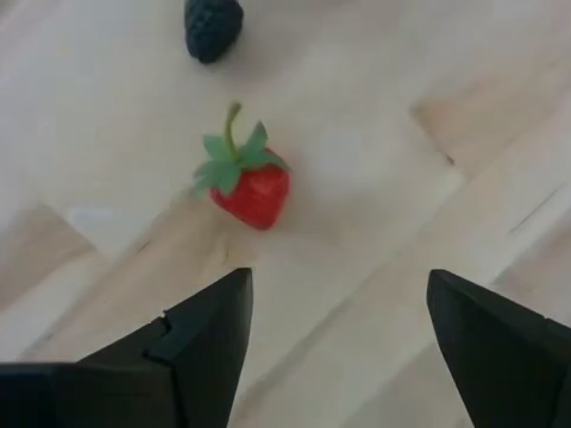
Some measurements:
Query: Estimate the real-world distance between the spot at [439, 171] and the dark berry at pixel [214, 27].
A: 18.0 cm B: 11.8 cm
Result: B: 11.8 cm
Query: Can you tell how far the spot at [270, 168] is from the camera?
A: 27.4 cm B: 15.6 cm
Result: B: 15.6 cm
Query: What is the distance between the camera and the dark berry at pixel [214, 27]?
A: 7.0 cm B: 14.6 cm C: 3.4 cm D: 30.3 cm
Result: B: 14.6 cm
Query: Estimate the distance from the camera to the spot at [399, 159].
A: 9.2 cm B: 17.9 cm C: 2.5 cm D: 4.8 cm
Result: B: 17.9 cm
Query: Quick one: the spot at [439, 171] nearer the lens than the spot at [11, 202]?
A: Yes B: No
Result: B: No
